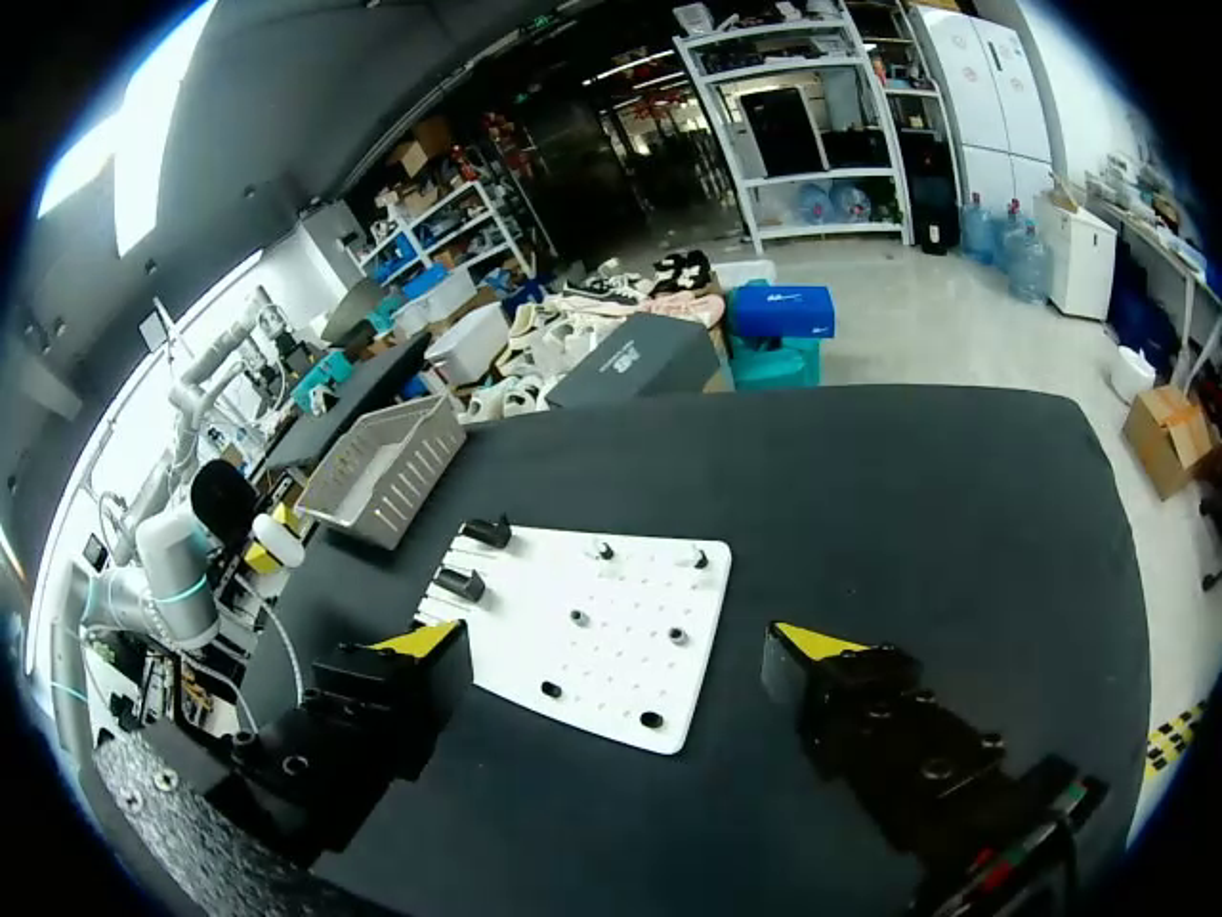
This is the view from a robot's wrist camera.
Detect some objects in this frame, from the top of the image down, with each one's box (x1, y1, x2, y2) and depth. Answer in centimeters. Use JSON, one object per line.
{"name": "blue shoebox", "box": [731, 285, 834, 338], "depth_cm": 113.3}
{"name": "dark gray shoebox", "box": [546, 313, 720, 409], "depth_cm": 78.5}
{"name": "white shoe", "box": [502, 376, 542, 418], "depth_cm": 97.8}
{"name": "gray plastic basket", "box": [298, 395, 466, 548], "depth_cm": 65.9}
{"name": "black plastic peg", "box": [460, 514, 512, 550], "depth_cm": 36.5}
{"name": "white pegboard", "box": [418, 525, 731, 755], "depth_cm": 28.0}
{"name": "black plastic peg", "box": [435, 567, 485, 602], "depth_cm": 32.8}

